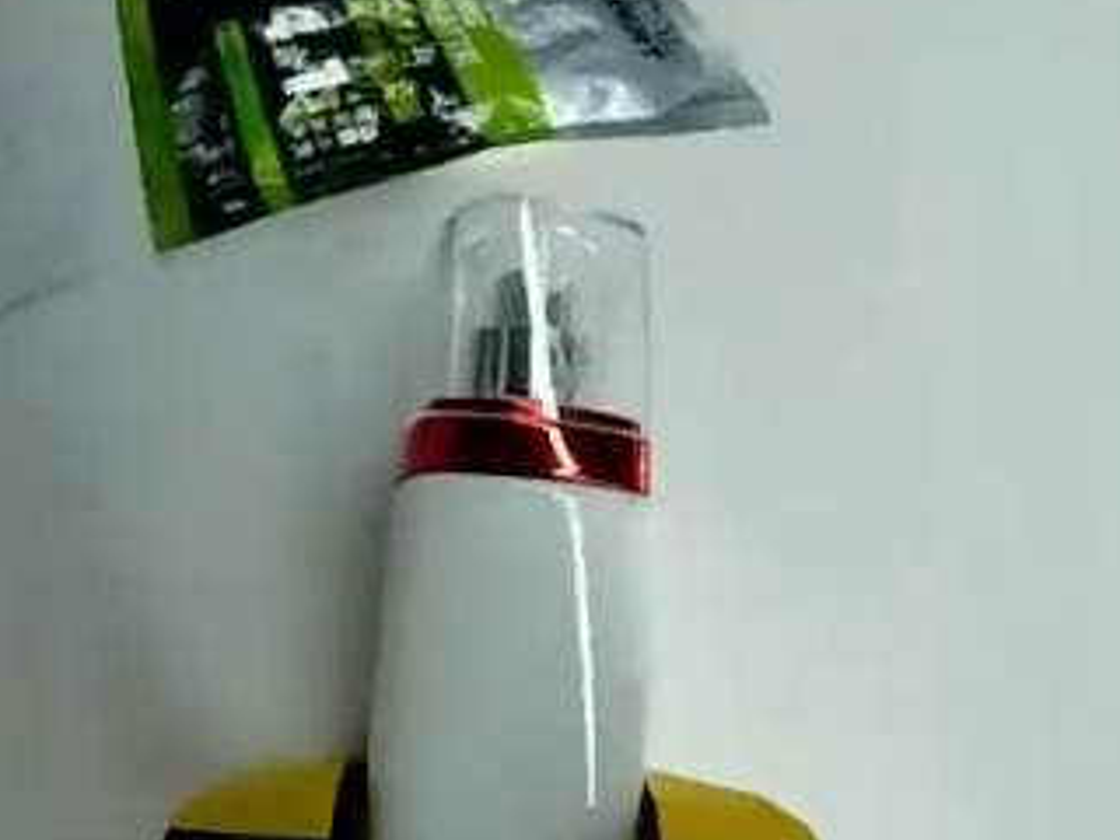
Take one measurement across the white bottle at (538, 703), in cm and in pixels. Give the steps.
Physical size ≈ 3.9 cm
Edges: (372, 693), (645, 710)
Size in pixels = √((645 - 372)² + (710 - 693)²) = 274 px
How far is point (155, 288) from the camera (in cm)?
14.0
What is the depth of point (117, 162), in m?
0.147
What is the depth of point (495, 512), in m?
0.101
